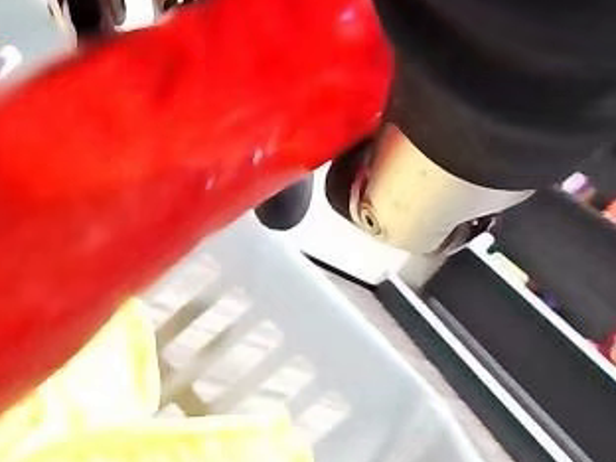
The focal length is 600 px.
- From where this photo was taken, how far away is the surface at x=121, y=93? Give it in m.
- ~0.080 meters
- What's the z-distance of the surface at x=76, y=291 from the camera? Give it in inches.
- ~3.1 inches
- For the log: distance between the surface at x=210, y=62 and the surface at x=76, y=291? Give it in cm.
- ~3.7 centimeters
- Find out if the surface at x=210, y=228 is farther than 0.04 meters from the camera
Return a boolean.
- True
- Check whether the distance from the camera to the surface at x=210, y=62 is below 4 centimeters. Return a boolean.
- False
